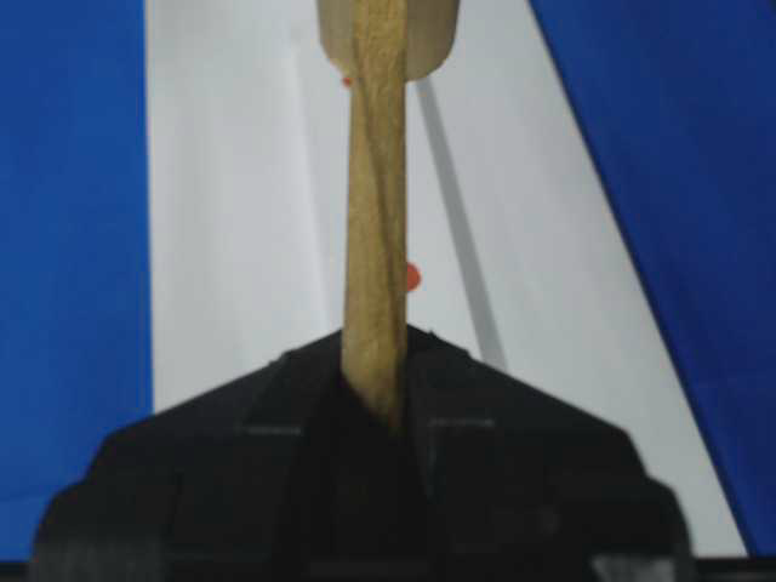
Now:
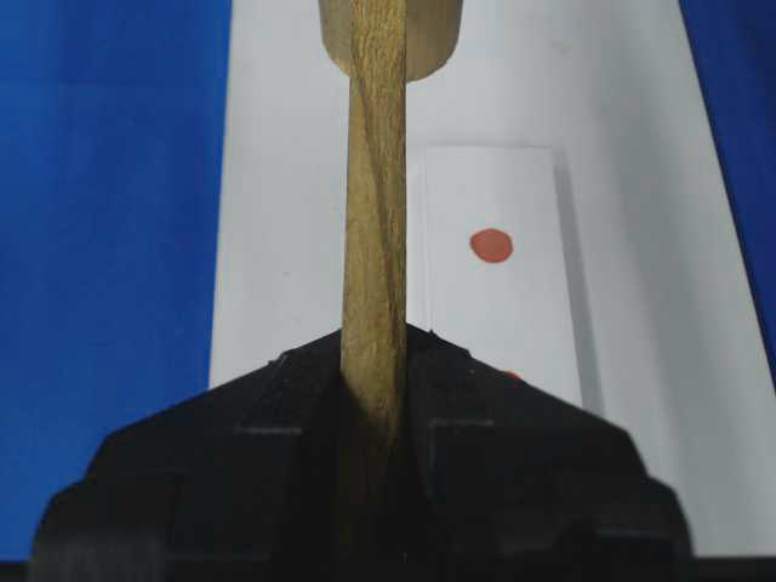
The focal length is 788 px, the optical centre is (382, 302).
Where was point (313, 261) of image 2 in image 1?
[226, 116]
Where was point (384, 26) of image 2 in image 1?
moved
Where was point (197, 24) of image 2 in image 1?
out of view
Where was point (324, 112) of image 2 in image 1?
[226, 21]
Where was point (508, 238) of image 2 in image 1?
hidden
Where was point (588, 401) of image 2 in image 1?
[451, 183]
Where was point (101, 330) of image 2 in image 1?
[62, 182]
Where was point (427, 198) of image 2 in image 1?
[309, 57]
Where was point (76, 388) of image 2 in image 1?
[46, 221]
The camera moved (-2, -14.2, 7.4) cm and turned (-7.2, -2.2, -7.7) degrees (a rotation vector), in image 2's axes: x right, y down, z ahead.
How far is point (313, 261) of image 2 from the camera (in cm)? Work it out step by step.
In image 1: (226, 116)
Lens distortion: small
Corrected for the turn = (226, 116) rotated by (7.2, 2.2, 7.7) degrees = (285, -9)
Shift in y = -9 - 261 = -270 px
Pixels from centre = -9 - 302 = -311 px
Depth = (focal length * move down - pixels from centre * move ahead) / shift = (788 * (-14.2) - (-311) * 7.4) / (-270) = (-11189.6 - (-2301.4)) / (-270) = -8888.2 / (-270) = 32.9 cm
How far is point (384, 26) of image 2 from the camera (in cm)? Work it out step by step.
In image 1: it moved, so can't triangulate
Estimated depth ~ 12.9 cm
